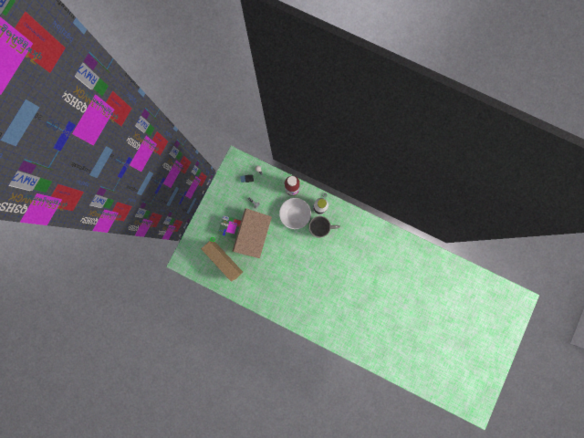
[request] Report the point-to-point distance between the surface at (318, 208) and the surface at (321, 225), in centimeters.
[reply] about 9.5 centimetres
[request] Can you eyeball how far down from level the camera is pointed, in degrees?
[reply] about 84 deg
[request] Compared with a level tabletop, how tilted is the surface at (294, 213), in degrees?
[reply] about 1 deg
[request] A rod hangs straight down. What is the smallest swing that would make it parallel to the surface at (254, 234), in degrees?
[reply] about 60 deg
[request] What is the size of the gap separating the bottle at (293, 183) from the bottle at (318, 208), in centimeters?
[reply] about 7.1 centimetres
